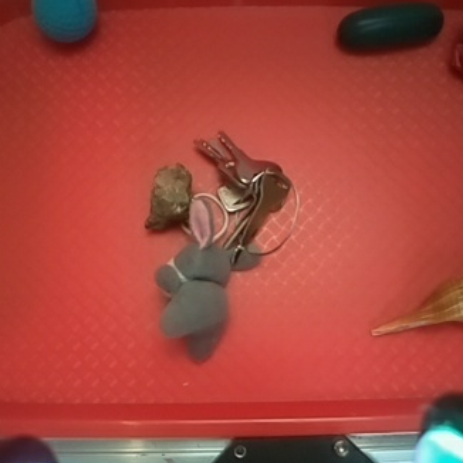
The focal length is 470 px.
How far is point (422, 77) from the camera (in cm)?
30.8
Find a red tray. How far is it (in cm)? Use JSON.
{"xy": [33, 236], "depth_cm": 29.4}
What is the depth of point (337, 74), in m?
0.307
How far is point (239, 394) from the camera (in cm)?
28.8
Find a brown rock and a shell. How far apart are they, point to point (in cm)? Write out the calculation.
Brown rock: pixel (168, 196), depth ≈ 26.7 cm
Shell: pixel (452, 306), depth ≈ 27.7 cm
Gap across the image ≈ 17.8 cm
Depth gap = 27.7 - 26.7 = 1.0 cm
Straight-line distance = √(gap across the image² + depth gap²) = √(17.8² + 1.0²) = 17.8 cm
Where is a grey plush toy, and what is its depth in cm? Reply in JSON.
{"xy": [199, 290], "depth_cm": 26.1}
